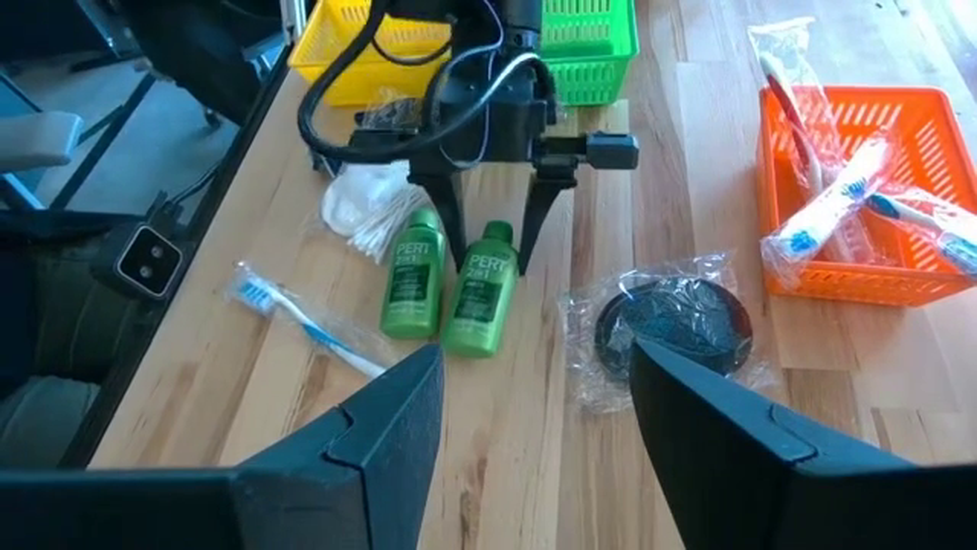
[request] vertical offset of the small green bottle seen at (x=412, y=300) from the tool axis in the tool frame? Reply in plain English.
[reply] Shift 7.8cm down.
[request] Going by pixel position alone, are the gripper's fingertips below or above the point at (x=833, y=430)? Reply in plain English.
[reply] The gripper's fingertips appear above the point at (x=833, y=430) in the image.
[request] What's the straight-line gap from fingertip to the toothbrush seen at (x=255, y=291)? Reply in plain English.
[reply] 32.1cm from the fingertips.
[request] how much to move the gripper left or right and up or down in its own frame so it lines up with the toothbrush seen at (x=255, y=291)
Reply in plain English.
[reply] Go 19.2cm left and 8.5cm down.
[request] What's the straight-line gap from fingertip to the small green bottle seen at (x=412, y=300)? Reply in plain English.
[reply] 23.3cm from the fingertips.
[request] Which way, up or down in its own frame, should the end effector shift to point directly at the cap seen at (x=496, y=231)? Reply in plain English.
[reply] Move down.
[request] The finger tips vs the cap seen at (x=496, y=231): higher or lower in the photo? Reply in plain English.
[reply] In the photo, the finger tips appear lower than the cap seen at (x=496, y=231).
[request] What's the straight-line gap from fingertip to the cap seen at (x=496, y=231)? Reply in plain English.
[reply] 25.3cm from the fingertips.
